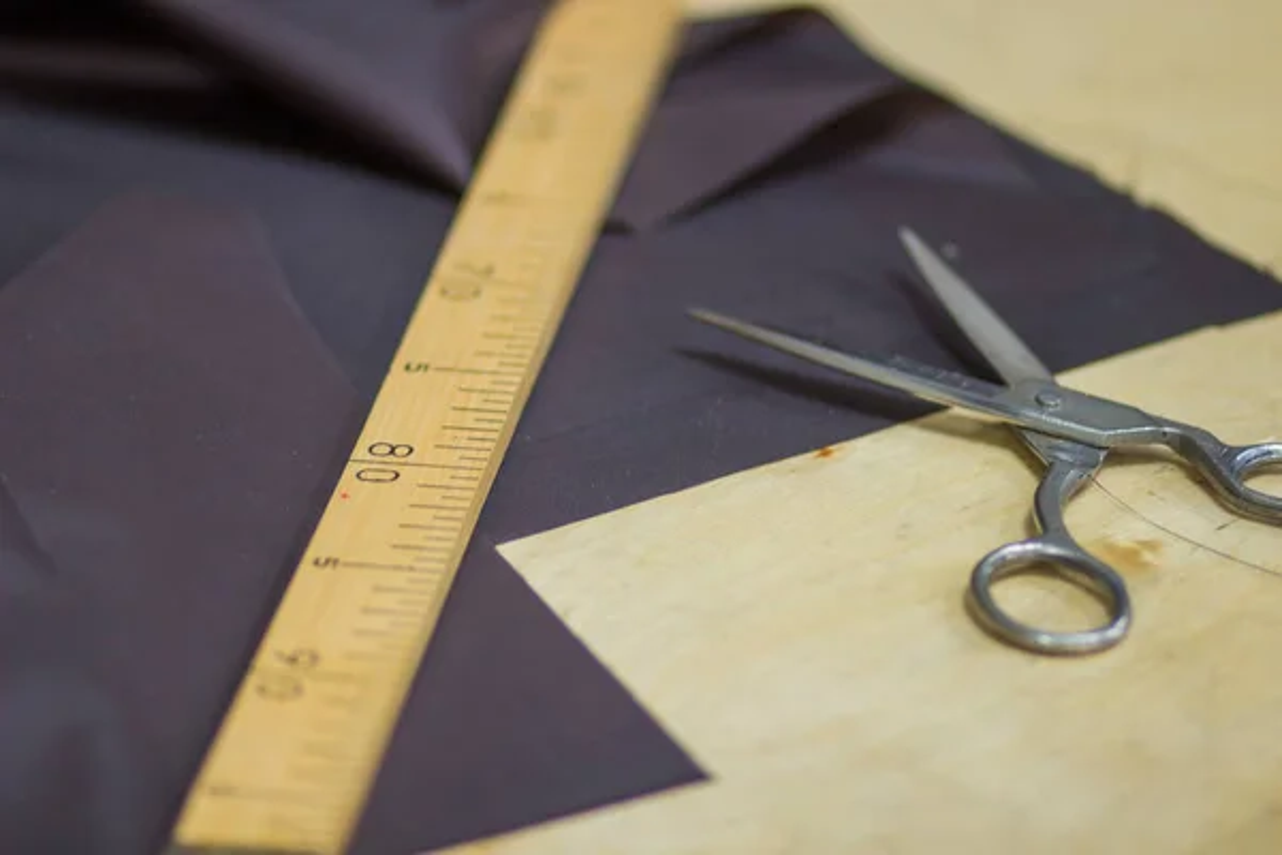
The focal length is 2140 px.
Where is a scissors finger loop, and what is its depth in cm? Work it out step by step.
Pixel: (1071, 571)
Endpoints: (971, 578), (1129, 614)
Size in the image = sqrt((1129 - 971)^2 + (614 - 578)^2) = 162 px
Actual size: about 4.9 cm
Depth = focal length * actual size / size in the image = 2140 * 4.9 / 162 = 64.7 cm
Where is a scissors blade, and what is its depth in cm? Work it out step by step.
Pixel: (881, 368)
Endpoints: (693, 313), (1022, 411)
Size in the image = sqrt((1022 - 693)^2 + (411 - 313)^2) = 343 px
Actual size: about 11.4 cm
Depth = focal length * actual size / size in the image = 2140 * 11.4 / 343 = 71.1 cm
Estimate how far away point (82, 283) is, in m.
0.757
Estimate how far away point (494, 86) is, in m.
0.925
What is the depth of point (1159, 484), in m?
0.695
